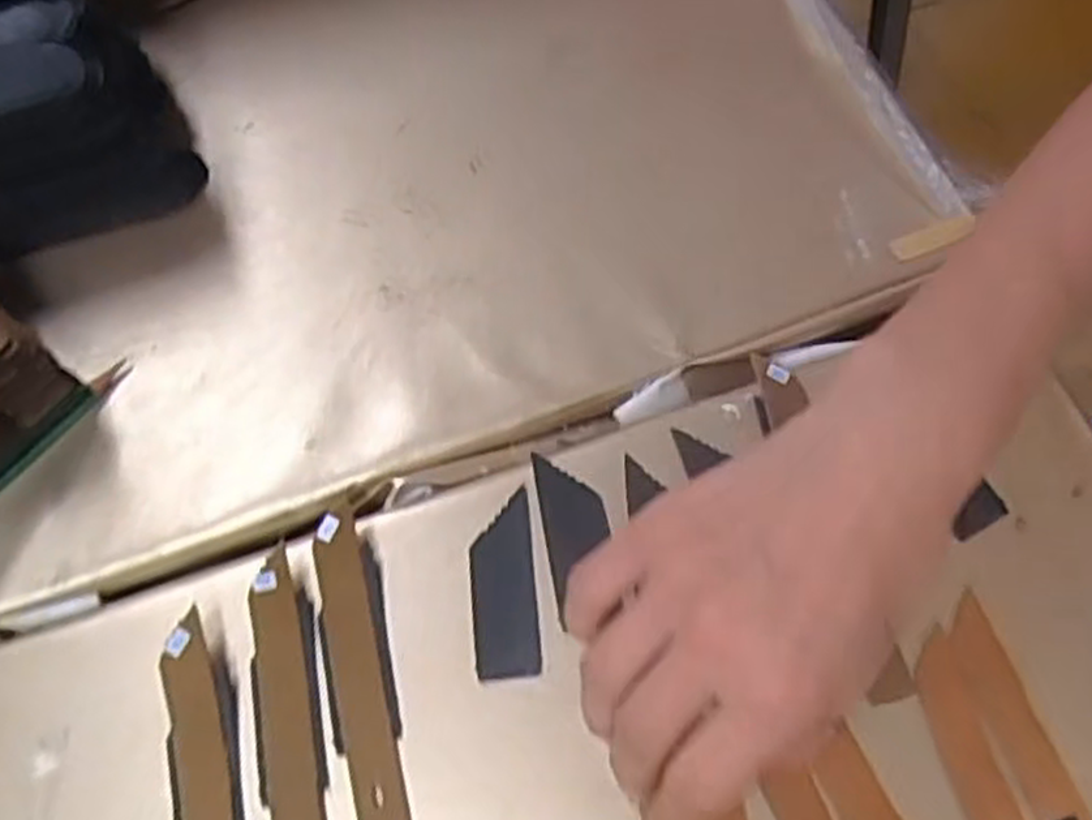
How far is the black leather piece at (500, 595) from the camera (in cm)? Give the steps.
Edge pixels: (513, 492), (527, 678)
Actual size ≈ 6.7 cm
Apparent size = sqrt((527 - 513)^2 + (678 - 492)^2) = 187 px
Focal length ≈ 990 px
Distance from the camera = focal length * actual size / apparent size = 990 * 6.7 / 187 = 35.5 cm
